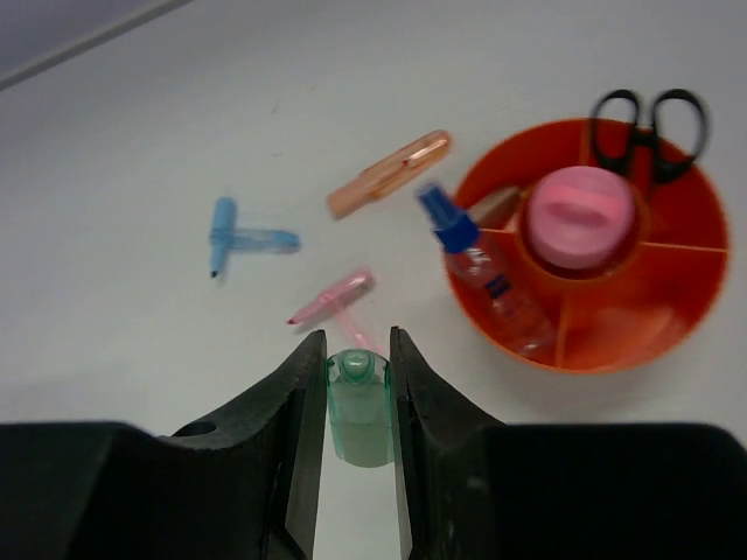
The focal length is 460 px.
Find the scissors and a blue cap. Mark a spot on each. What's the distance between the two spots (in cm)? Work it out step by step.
Scissors: at (665, 172), depth: about 24.8 cm
Blue cap: at (455, 228), depth: about 25.0 cm
Gap across the image: about 11.8 cm
Depth gap = 25.0 - 24.8 = 0.2 cm
Straight-line distance = sqrt(gap across the image^2 + depth gap^2) = sqrt(11.8^2 + 0.2^2) = 11.8 cm
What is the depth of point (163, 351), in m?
0.429
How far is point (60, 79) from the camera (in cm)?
58.4
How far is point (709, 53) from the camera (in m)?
0.347
